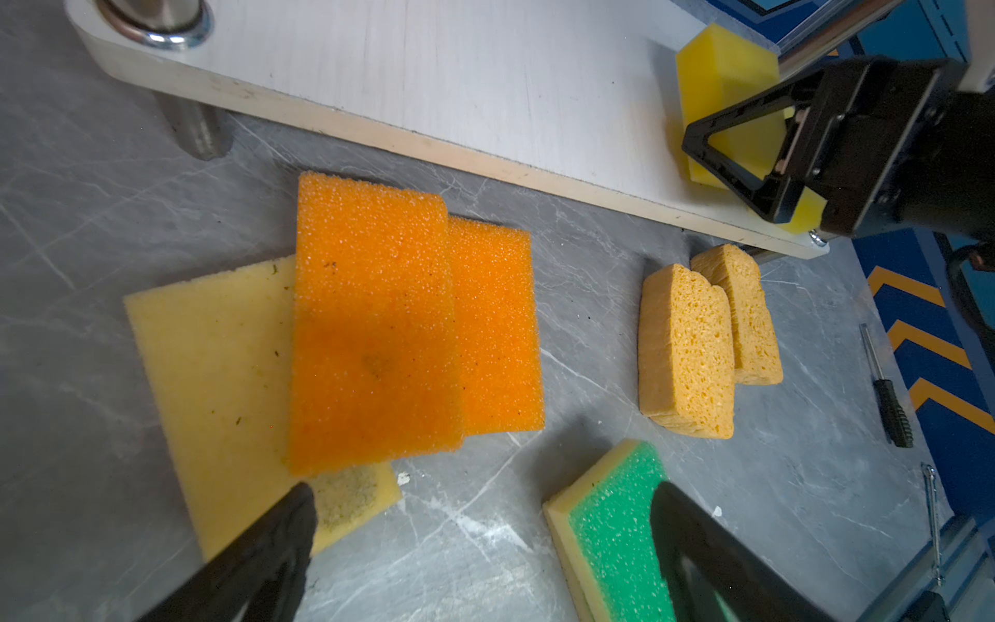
From the camera's view, which side of the gripper, right or left, is opposite the side the pale yellow sponge at x=212, y=327 is on?
Answer: right
If a scanner read the photo column by column starting from the left, which would it reach first: the orange-topped rectangular foam sponge at x=374, y=390 or the pale yellow sponge at x=212, y=327?
Answer: the pale yellow sponge
